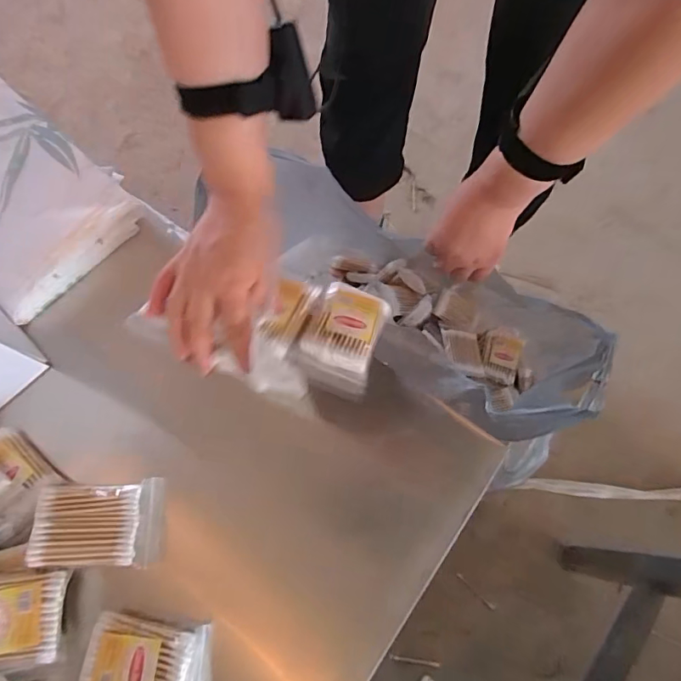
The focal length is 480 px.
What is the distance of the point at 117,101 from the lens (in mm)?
1111

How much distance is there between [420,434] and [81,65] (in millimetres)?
1299

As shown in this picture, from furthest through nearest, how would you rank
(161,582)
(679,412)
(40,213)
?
(679,412) → (161,582) → (40,213)

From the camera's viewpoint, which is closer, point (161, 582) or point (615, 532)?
point (161, 582)

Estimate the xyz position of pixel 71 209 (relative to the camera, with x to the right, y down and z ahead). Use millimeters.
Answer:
(-252, -123, 447)

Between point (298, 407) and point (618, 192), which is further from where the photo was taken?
point (618, 192)

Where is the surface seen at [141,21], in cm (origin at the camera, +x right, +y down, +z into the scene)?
(-51.5, -82.5, 123.5)

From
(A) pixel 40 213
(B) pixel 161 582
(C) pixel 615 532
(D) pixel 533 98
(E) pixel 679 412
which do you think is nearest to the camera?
(D) pixel 533 98

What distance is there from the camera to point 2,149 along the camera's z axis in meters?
0.481

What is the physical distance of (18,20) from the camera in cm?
124.0

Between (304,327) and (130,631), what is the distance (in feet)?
0.844

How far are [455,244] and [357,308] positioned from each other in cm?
13.0

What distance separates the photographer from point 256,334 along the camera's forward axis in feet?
1.274

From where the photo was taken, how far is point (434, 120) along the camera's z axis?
1.039m

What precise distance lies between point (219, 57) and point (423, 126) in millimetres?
816

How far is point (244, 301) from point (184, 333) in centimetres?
6.1

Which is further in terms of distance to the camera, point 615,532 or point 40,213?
point 615,532

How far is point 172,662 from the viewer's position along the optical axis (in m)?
0.320

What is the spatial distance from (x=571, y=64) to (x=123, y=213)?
39.4 cm

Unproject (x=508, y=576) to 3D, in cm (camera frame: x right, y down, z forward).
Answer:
(26.6, 37.5, 75.6)

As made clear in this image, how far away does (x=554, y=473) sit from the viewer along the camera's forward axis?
2.588 feet

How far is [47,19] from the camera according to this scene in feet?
4.125

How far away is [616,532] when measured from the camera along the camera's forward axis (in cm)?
76.2
